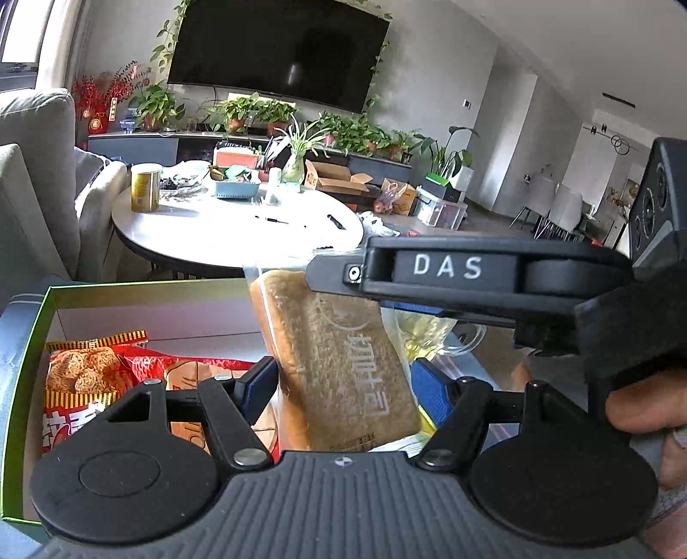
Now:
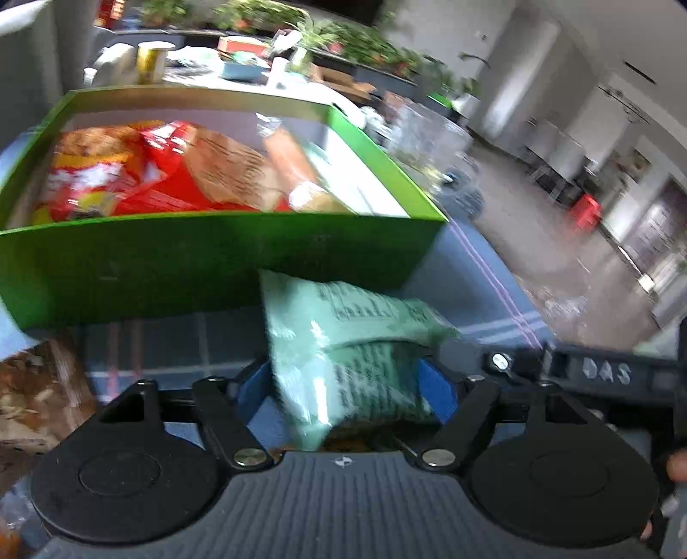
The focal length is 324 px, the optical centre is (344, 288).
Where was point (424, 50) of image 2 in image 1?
[413, 129]
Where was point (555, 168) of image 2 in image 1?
[556, 221]
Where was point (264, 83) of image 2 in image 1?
[260, 198]
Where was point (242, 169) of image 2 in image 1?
hidden
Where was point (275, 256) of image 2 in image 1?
hidden
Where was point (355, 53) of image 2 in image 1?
[348, 144]
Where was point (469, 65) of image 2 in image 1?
[458, 137]
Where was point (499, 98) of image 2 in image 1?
[492, 163]
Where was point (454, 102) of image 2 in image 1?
[450, 179]
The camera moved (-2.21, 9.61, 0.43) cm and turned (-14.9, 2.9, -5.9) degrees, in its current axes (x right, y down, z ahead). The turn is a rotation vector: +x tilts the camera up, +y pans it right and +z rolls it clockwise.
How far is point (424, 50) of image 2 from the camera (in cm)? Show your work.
In image 1: (413, 129)
Lens distortion: too large to triangulate
Estimated depth ≈ 233.5 cm
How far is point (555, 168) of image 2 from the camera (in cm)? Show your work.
In image 1: (556, 221)
Lens distortion: too large to triangulate
Estimated depth ≈ 326.1 cm
